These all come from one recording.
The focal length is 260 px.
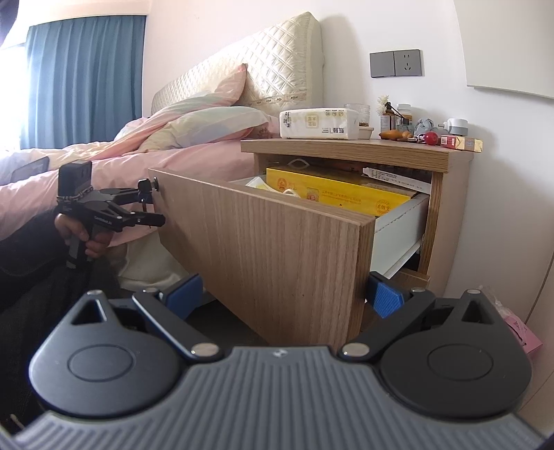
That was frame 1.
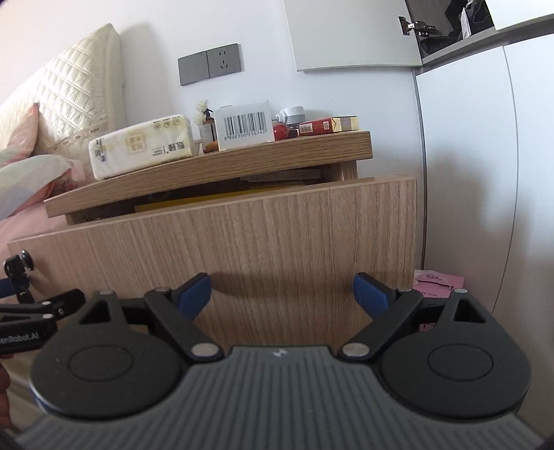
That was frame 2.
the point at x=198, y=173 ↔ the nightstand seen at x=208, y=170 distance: 0.009 m
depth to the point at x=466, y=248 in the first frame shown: 0.587 m
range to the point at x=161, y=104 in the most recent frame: 0.600 m
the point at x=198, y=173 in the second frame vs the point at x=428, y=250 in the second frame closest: the point at x=198, y=173 in the second frame
